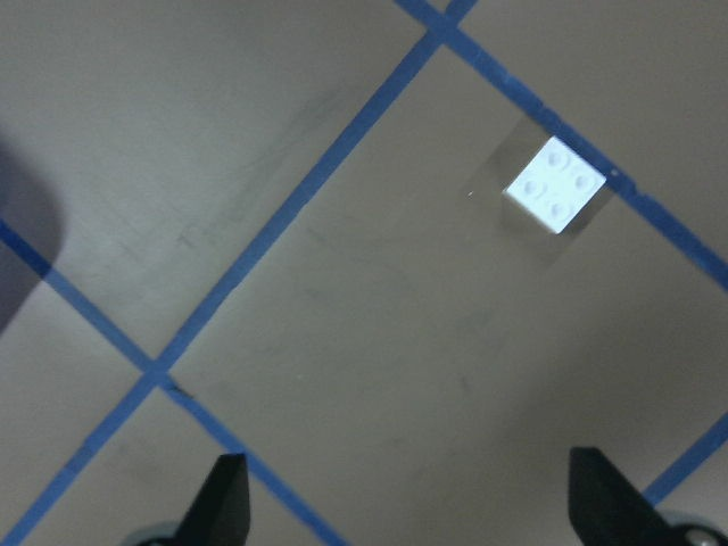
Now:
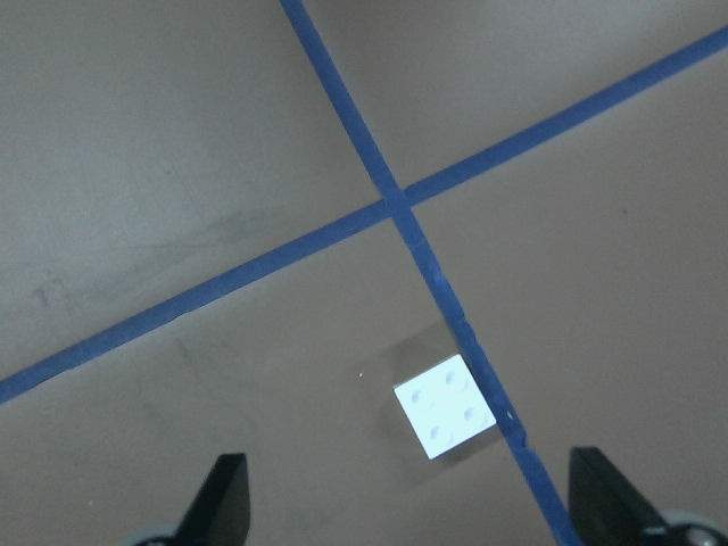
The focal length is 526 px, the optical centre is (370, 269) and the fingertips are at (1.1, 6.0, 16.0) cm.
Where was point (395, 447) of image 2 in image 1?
[522, 238]
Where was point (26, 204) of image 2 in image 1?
[135, 174]
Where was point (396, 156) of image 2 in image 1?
out of view
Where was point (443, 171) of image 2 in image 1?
out of view
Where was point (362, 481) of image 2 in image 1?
[507, 275]
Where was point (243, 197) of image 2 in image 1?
[306, 86]
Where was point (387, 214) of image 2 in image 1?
[438, 42]
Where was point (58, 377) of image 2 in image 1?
[229, 296]
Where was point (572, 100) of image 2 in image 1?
out of view
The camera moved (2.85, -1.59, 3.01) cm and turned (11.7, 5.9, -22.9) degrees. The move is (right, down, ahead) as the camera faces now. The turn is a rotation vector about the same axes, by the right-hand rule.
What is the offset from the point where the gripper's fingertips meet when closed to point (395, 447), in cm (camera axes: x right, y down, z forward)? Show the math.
In image 1: (522, 238)
Lens distortion: small
With the camera's turn undone = (522, 238) rotated by (-11.7, -5.9, 22.9) degrees = (447, 394)
Parallax in y = 394 − 447 = -53 px
Pixels from centre = 394 − 269 = 125 px
Depth = (focal length × move down − pixels from centre × move ahead) ÷ parallax = (526 × (-1.59) − 125 × 3.01) ÷ (-53) = (-836.34 − 376.25) ÷ (-53) = -1212.59 ÷ (-53) = 22.9 cm
Right of the camera = (x − centre x) × depth ÷ focal length = (395 − 370) × 22.9 ÷ 526 = 1.1 cm
Down from the camera = (y − centre y) × depth ÷ focal length = (447 − 269) × 22.9 ÷ 526 = 7.7 cm
From the fingertips = (right, down, depth) − fingertips = (1.1, 7.7, 22.9) − (1.1, 6.0, 16.0) = (0.0, 1.7, 6.9) cm
Is that point where the fingertips would close? no
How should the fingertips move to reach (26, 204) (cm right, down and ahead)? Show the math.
In image 1: (135, 174)
Lens distortion: small
With the camera's turn undone = (135, 174) rotated by (-11.7, -5.9, 22.9) degrees = (114, 182)
Parallax in x = 114 − 26 = 88 px
Pixels from centre = 114 − 370 = -256 px
Depth = (focal length × move right − pixels from centre × move ahead) ÷ parallax = (526 × 2.85 − (-256) × 3.01) ÷ 88 = (1499.1 − (-770.56)) ÷ 88 = 2269.66 ÷ 88 = 25.8 cm
Right of the camera = (x − centre x) × depth ÷ focal length = (26 − 370) × 25.8 ÷ 526 = -16.9 cm
Down from the camera = (y − centre y) × depth ÷ focal length = (204 − 269) × 25.8 ÷ 526 = -3.2 cm
From the fingertips = (right, down, depth) − fingertips = (-16.9, -3.2, 25.8) − (1.1, 6.0, 16.0) = (-18.0, -9.2, 9.8) cm
Is that point where the fingertips would close? no
